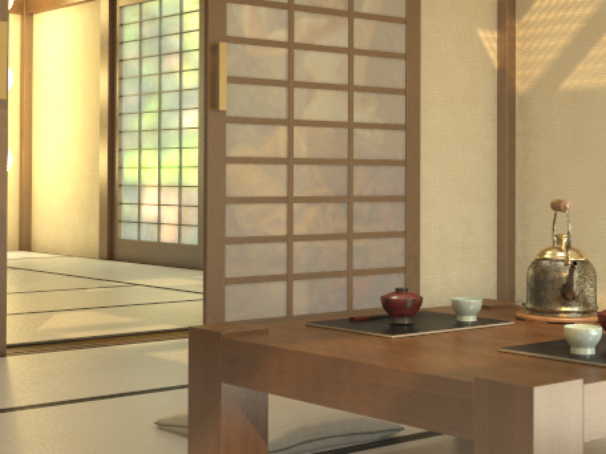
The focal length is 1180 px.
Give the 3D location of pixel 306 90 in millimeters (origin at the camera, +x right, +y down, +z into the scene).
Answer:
(16, -643, 5537)

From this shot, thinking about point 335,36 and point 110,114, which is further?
point 110,114

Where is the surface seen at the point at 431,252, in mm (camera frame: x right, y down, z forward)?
(679, 136, 6243)

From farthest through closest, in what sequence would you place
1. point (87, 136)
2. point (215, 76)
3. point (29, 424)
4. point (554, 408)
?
1. point (87, 136)
2. point (215, 76)
3. point (29, 424)
4. point (554, 408)

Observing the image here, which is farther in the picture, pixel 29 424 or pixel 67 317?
pixel 67 317

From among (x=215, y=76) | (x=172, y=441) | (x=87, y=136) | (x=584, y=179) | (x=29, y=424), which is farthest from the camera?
(x=87, y=136)

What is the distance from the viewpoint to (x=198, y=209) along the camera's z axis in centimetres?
896

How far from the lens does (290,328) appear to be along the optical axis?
273cm

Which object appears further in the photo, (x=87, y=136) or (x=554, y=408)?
(x=87, y=136)

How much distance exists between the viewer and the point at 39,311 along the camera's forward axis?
6.10 metres

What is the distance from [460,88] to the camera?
635 centimetres

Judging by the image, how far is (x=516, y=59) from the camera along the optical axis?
6525mm

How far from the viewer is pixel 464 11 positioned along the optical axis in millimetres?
6348

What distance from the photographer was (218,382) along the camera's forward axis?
260cm

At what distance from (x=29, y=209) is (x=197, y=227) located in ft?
8.94

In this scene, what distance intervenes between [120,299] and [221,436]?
13.7 feet

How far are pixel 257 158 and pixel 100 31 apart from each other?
5054mm

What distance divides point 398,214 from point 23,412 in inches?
112

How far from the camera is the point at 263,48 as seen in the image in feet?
17.6

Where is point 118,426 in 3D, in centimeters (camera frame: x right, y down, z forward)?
(-51, 55, 329)

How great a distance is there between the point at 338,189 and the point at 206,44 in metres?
1.00

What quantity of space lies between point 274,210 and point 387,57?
1036 millimetres

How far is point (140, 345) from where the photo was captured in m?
4.86
